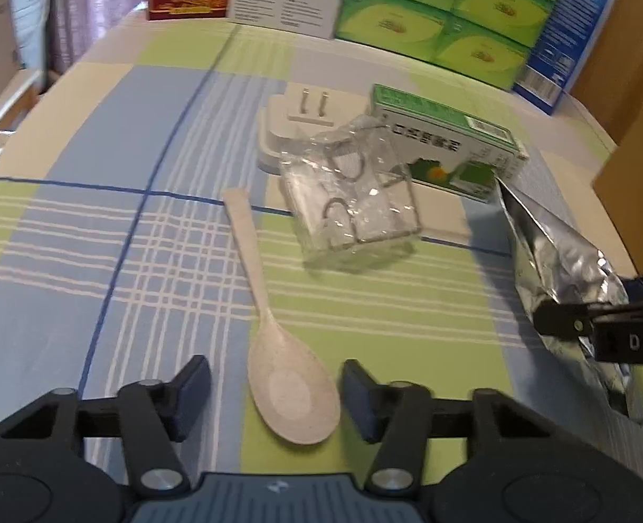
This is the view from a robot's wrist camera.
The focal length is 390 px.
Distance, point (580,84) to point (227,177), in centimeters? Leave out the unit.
74.7
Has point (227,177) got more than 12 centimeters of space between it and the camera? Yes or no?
Yes
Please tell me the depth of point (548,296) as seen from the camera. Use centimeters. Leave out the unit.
20.0
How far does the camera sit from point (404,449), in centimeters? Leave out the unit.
7.1
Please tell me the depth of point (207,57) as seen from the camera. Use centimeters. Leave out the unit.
34.1
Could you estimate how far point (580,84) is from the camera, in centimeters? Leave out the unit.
59.9
